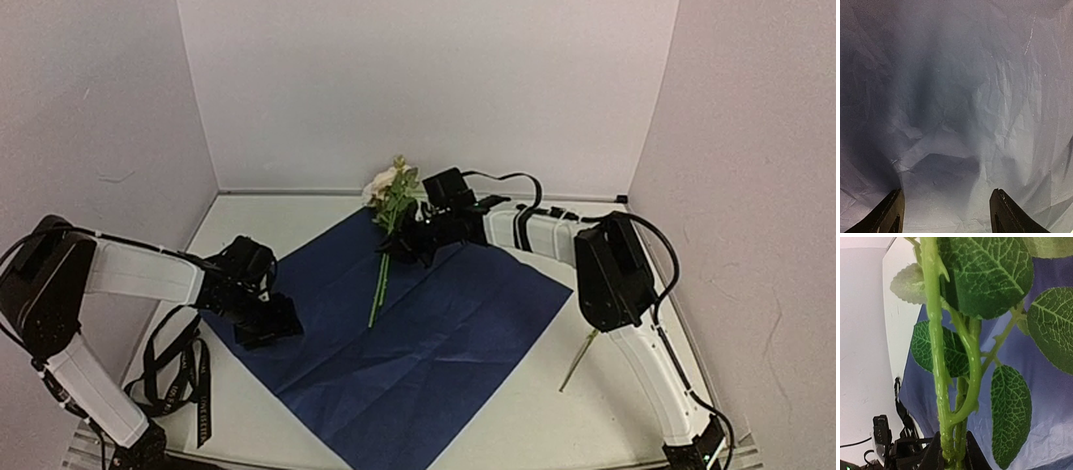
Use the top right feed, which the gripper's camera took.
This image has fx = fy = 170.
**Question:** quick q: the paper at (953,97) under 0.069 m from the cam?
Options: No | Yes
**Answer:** No

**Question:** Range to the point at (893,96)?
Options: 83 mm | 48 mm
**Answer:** 83 mm

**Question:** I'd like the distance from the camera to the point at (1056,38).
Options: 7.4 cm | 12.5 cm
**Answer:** 12.5 cm

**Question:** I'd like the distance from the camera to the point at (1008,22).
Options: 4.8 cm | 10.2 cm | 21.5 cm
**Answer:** 10.2 cm

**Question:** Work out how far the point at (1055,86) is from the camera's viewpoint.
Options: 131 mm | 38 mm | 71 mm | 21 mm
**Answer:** 131 mm

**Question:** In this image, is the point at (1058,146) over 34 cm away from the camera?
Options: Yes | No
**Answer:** No

